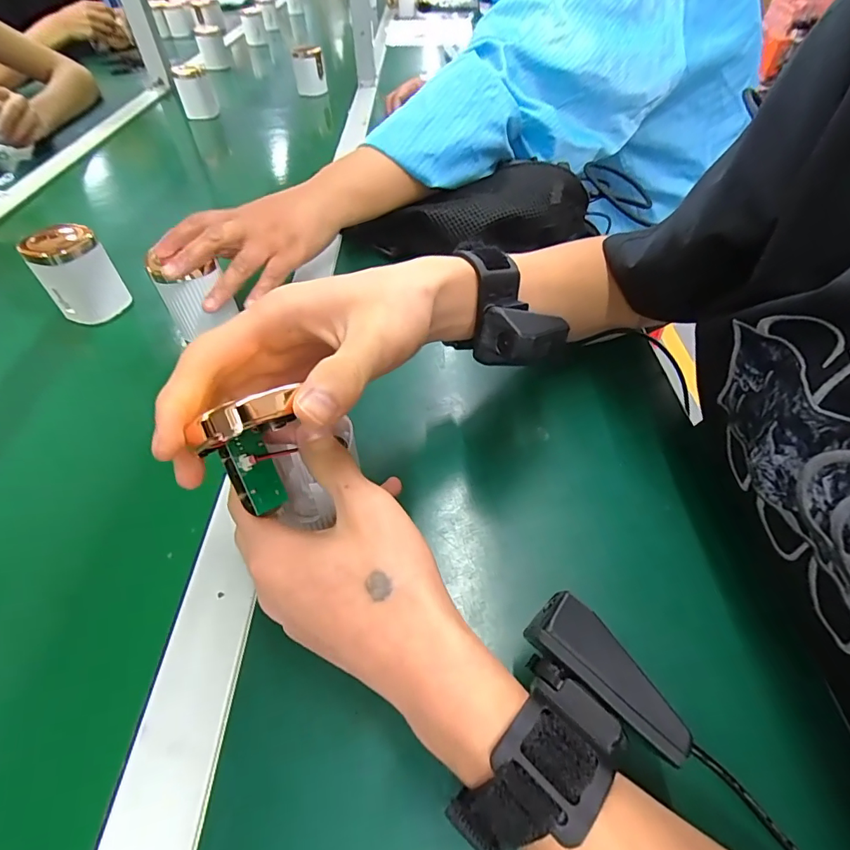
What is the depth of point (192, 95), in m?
0.804
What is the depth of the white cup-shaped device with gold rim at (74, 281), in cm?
42.7
